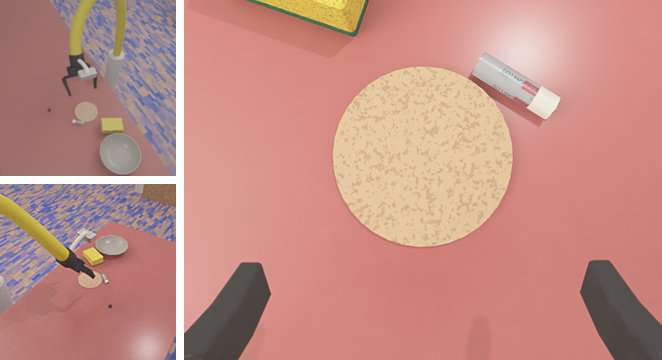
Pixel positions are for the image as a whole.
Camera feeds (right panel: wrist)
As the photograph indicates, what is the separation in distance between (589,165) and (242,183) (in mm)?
204

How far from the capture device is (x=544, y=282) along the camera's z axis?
224 mm

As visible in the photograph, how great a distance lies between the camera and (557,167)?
0.226m

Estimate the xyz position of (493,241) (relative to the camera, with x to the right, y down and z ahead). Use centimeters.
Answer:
(4.1, 3.6, 22.5)

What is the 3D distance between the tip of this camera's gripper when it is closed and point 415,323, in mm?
103

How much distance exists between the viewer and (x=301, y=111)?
0.227 metres

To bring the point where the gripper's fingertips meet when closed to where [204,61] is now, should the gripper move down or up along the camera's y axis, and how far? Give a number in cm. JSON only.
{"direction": "up", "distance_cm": 10.4}

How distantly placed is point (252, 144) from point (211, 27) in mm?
73

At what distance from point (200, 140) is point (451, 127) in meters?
0.148

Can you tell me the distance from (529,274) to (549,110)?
94 mm

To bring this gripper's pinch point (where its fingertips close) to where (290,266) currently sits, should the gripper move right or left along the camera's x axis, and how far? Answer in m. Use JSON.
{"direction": "left", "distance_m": 0.078}

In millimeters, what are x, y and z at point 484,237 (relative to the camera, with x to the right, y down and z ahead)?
(36, 33, 225)

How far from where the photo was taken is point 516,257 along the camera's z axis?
8.85 inches

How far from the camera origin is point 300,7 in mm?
207

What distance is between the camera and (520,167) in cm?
22.6

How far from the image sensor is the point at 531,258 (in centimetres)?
22.5

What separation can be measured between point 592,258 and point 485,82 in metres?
0.119

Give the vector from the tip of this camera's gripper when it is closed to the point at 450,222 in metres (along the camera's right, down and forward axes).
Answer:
(0.015, -0.009, 0.088)

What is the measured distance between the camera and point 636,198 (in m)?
0.225

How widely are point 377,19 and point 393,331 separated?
182mm

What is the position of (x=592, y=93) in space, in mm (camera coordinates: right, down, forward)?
(99, -51, 226)

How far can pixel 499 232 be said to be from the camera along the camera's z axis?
0.738ft
